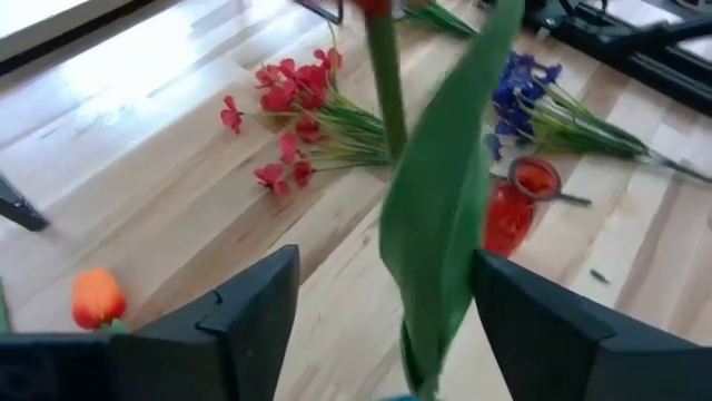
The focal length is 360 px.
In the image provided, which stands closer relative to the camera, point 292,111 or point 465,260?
point 465,260

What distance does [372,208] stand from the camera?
13.59 inches

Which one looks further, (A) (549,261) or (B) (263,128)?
(B) (263,128)

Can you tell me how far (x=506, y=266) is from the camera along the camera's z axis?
9.2 centimetres

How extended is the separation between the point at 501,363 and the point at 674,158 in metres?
0.46

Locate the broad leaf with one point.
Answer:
(473, 189)

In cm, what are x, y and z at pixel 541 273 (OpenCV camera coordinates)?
(16.6, 6.4, 32.6)

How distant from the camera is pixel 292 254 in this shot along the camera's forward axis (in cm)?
9.8

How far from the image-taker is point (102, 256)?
0.998ft

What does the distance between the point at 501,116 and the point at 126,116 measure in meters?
0.40

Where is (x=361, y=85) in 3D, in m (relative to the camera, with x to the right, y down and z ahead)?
(0.003, -0.137, 0.420)

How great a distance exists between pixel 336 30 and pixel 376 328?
36.8 centimetres

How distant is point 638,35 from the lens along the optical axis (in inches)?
16.96

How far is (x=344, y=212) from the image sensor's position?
1.122ft

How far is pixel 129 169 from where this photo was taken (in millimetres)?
346

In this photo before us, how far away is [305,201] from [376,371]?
16.1 cm

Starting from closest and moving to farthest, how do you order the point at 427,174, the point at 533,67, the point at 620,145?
1. the point at 427,174
2. the point at 620,145
3. the point at 533,67

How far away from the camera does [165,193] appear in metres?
0.34
